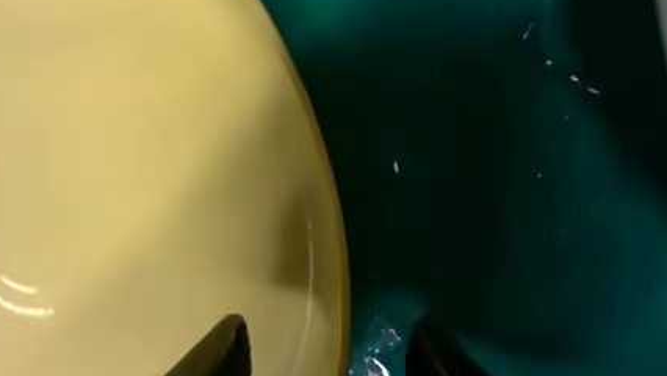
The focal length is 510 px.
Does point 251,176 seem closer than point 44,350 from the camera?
Yes

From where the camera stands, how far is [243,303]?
0.117m

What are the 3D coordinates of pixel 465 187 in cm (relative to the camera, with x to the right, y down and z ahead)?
(2.6, 0.0, 10.2)

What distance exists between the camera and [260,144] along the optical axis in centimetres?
10.8

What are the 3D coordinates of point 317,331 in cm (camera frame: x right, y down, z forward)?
(-0.4, 3.2, 11.5)

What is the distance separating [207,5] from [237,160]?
0.110ft

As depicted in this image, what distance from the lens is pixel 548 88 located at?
94mm

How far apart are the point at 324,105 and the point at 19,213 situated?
0.286 ft

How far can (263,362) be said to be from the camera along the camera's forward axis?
0.389 ft

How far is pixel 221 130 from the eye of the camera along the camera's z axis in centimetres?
11.0

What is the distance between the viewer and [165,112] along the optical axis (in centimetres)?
11.2

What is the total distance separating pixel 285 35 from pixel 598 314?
8.4 centimetres

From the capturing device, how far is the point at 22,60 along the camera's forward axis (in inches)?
4.73

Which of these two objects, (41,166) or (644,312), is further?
(41,166)

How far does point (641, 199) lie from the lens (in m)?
0.094

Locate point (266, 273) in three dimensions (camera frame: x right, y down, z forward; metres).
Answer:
(-0.015, 0.019, 0.114)

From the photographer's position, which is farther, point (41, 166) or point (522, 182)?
point (41, 166)

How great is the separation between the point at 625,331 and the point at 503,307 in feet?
0.074

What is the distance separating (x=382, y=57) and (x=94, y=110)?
69mm

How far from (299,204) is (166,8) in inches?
2.01

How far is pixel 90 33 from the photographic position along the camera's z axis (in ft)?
0.371
